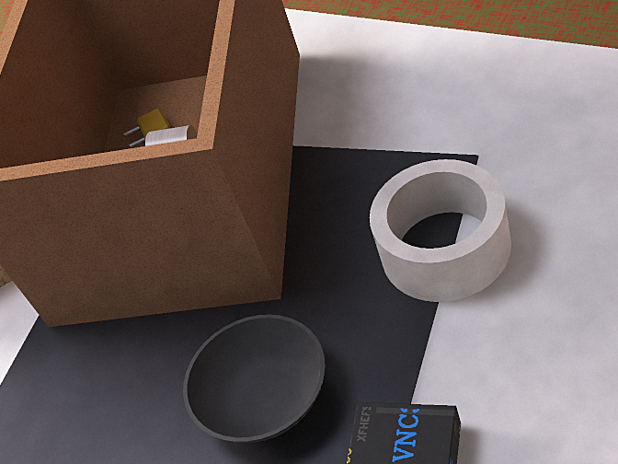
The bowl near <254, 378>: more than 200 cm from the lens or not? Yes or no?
No

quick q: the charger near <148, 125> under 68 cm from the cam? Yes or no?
No

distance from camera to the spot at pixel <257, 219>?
~75.3 cm

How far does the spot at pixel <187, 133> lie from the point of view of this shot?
~89.2 cm

